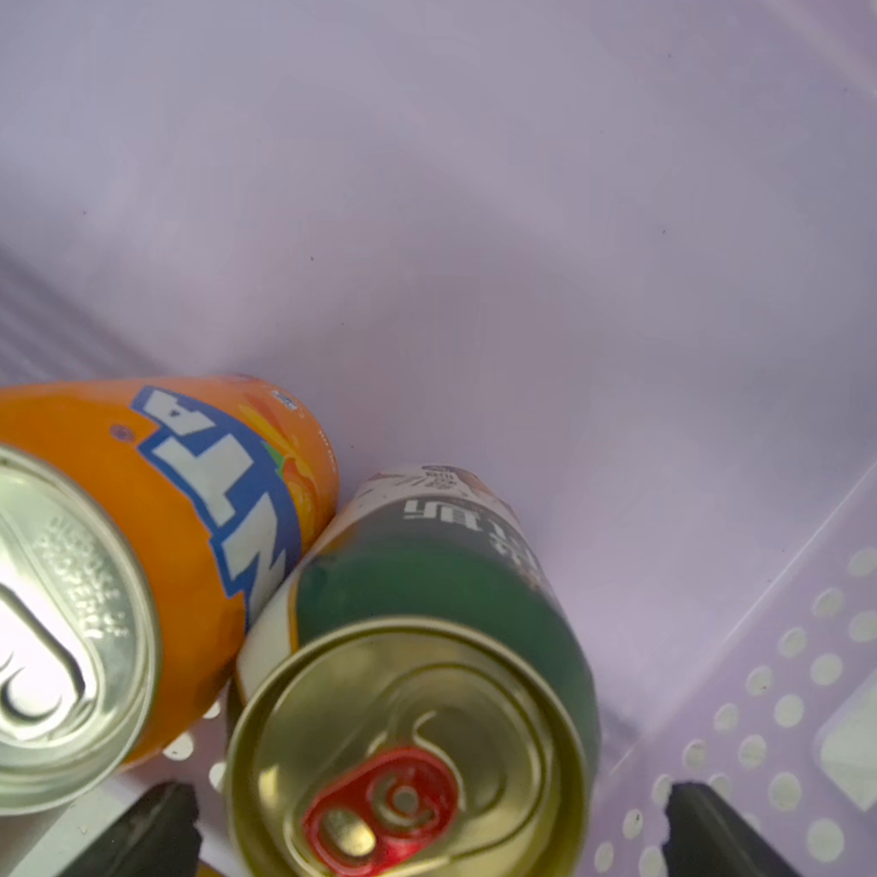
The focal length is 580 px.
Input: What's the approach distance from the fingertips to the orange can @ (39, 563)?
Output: 7 mm
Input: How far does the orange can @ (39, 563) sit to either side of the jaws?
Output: 58 mm left
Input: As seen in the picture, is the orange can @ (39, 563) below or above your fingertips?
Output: above
